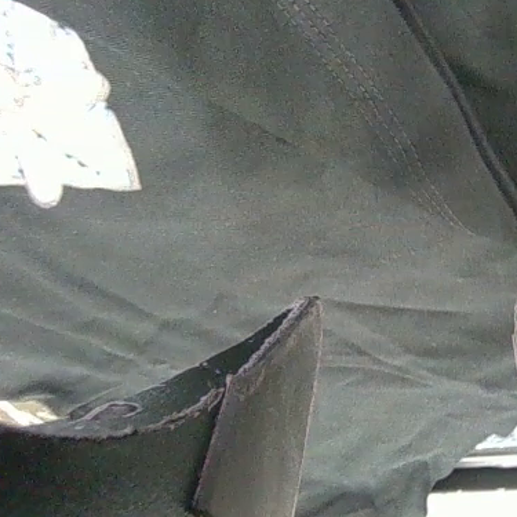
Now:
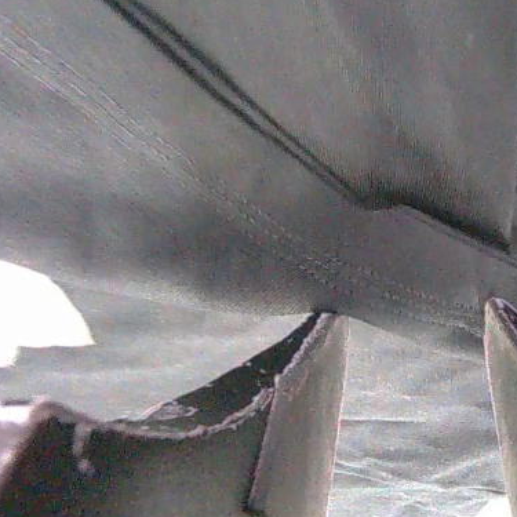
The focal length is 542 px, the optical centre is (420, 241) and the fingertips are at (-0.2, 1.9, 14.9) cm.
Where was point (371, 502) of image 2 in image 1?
[401, 410]
